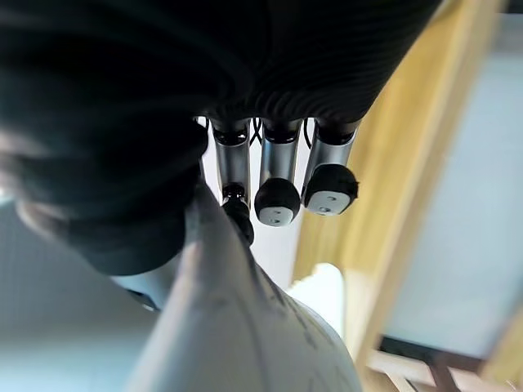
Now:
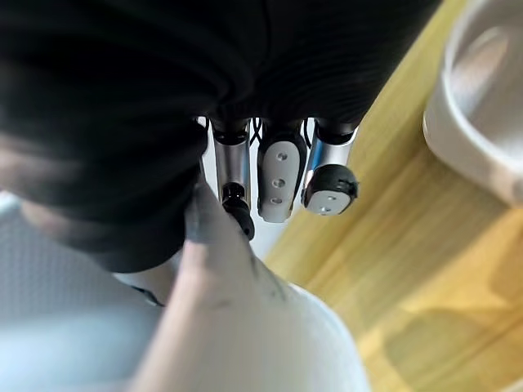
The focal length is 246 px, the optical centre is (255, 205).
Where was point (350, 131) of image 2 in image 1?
on the gripper
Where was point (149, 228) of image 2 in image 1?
on the gripper
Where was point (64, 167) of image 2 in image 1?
on the gripper
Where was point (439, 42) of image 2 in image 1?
out of view
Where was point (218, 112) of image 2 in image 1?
on the gripper
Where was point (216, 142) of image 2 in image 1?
on the gripper
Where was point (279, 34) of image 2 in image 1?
on the gripper
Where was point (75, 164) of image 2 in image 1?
on the gripper
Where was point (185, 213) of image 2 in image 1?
on the gripper
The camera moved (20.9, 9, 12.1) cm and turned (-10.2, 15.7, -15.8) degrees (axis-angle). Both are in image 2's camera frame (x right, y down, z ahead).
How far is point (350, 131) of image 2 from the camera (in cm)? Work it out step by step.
Same point in image 1: it moves with the camera, so can't triangulate
Estimated depth ~ 9.4 cm
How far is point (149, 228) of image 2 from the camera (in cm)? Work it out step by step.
Same point in image 1: it moves with the camera, so can't triangulate
Estimated depth ~ 6.7 cm
